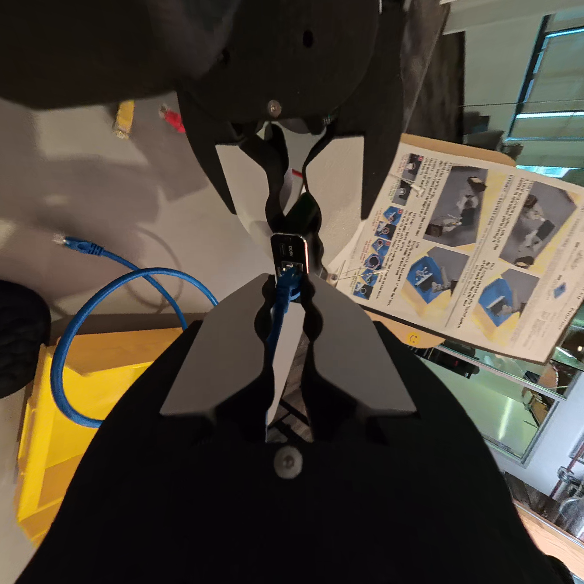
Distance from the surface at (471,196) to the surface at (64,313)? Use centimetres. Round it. 59 centimetres.
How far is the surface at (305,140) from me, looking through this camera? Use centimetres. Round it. 47 centimetres.
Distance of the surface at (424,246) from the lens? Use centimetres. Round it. 42 centimetres.
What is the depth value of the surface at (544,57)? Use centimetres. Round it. 297 centimetres.
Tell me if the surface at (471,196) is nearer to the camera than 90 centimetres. Yep.
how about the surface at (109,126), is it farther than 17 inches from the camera Nope.
